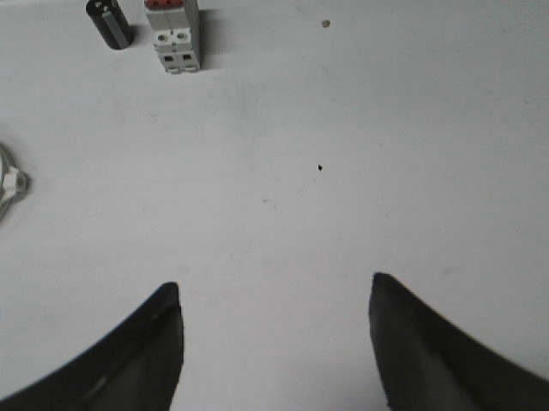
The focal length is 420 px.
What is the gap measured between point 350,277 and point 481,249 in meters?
0.109

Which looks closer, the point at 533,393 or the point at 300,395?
the point at 533,393

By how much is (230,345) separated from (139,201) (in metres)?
0.148

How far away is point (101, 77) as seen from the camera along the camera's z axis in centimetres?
42.7

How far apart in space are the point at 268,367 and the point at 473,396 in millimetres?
281

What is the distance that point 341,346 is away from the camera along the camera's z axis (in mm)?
325

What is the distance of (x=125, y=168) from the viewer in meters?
0.390

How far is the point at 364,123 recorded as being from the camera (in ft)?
1.294

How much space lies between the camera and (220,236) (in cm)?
36.1

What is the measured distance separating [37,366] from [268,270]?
0.636ft

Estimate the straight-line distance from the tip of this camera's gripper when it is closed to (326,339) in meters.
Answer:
0.228

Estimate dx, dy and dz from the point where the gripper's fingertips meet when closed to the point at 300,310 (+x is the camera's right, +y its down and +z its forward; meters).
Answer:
(0.020, 0.059, 0.219)

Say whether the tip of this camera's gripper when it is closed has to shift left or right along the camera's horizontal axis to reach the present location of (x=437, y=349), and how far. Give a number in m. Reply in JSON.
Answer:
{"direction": "right", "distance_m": 0.027}

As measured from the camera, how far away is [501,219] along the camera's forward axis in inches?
13.97

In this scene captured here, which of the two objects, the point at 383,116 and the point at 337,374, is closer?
the point at 337,374

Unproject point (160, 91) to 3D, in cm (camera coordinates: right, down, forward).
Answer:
(-10.9, -10.3, 41.9)

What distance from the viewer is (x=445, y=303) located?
0.332 meters

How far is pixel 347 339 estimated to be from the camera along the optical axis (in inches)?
12.84

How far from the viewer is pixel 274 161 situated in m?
0.385

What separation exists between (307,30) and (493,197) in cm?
24.1

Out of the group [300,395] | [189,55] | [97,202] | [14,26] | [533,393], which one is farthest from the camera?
[14,26]

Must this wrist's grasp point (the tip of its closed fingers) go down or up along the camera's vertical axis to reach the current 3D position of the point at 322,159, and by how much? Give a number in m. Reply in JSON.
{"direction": "up", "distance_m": 0.065}

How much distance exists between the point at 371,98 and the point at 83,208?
284mm

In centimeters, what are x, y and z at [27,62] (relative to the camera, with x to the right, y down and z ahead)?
(-25.1, -13.6, 43.8)

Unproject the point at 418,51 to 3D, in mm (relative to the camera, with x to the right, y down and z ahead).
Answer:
(145, -142, 421)

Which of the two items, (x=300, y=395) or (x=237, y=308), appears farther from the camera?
(x=237, y=308)

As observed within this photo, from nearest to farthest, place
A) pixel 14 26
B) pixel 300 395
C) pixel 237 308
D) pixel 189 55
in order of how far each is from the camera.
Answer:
pixel 300 395, pixel 237 308, pixel 189 55, pixel 14 26
